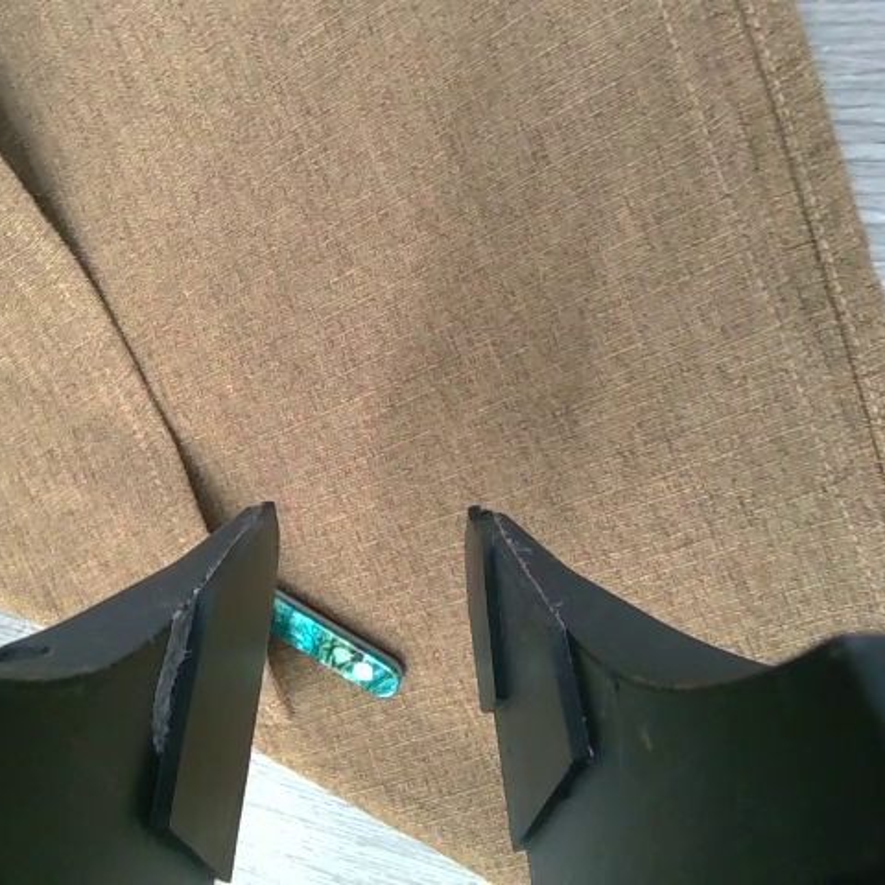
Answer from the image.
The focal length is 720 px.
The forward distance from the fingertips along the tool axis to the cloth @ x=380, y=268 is 8 cm.
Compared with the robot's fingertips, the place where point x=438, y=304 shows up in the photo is higher.
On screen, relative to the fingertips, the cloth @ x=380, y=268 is higher.
